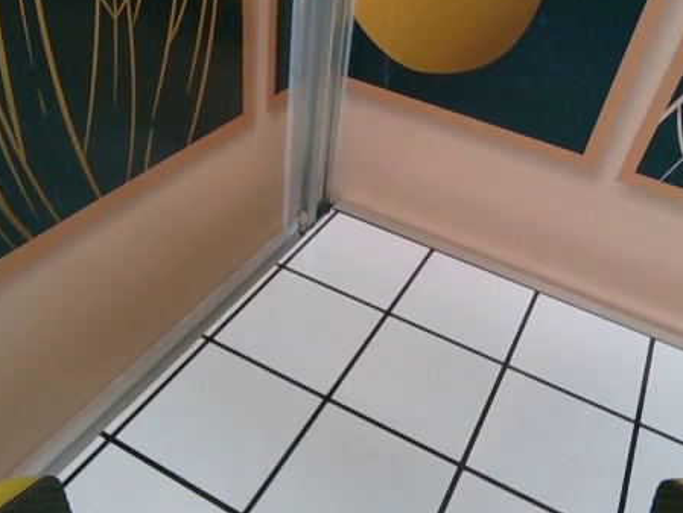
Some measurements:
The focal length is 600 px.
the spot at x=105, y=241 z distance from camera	38.8 cm
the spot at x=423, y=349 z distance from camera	45.5 cm
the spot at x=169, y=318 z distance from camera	45.1 cm
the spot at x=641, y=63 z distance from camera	42.9 cm
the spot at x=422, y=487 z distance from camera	36.4 cm
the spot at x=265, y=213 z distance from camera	55.8 cm
